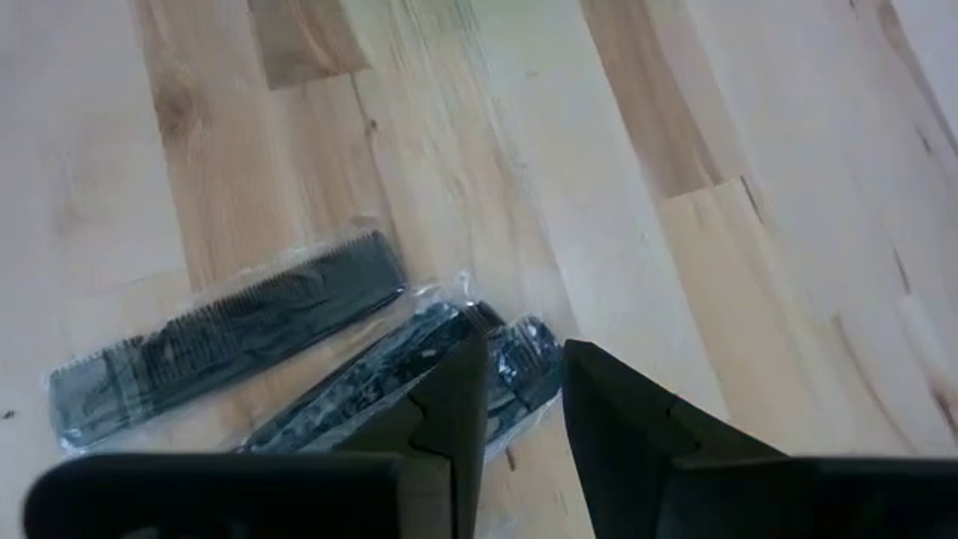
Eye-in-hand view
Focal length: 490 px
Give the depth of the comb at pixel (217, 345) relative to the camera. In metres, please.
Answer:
About 0.171 metres from the camera.
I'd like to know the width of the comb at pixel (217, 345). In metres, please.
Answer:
I'd put it at 0.030 metres.
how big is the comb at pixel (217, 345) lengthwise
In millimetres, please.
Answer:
around 129 millimetres
